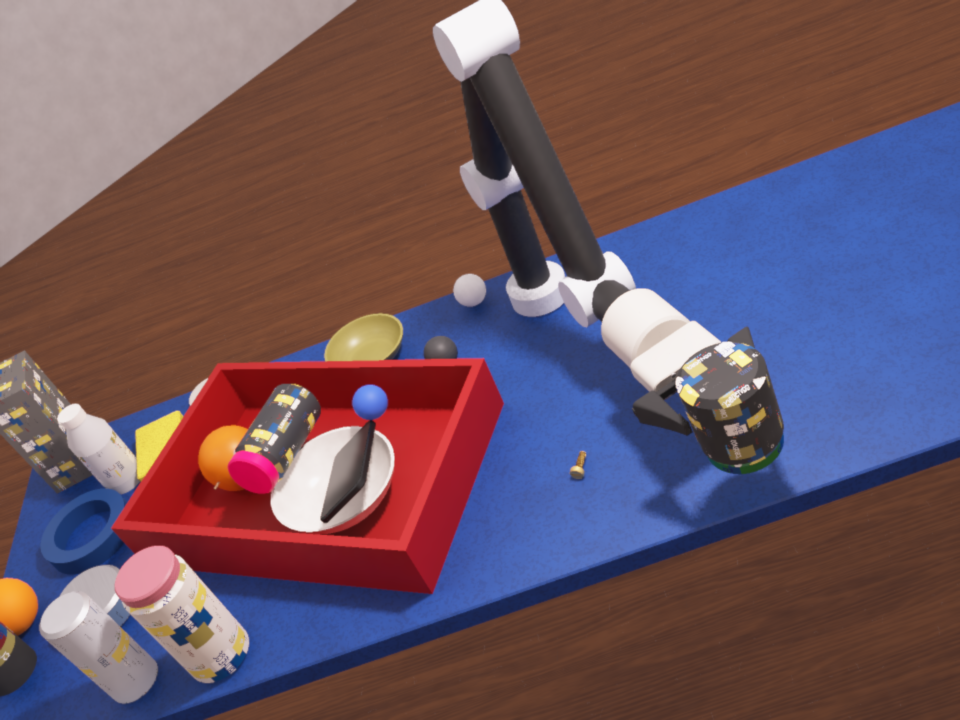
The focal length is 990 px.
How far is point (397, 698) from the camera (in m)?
1.80
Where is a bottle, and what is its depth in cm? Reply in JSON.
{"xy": [99, 449], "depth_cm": 122.0}
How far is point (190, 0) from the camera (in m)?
3.94
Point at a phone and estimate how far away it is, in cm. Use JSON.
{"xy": [348, 471], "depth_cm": 105.7}
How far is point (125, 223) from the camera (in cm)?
360.5
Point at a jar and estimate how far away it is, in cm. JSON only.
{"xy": [274, 438], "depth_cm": 109.4}
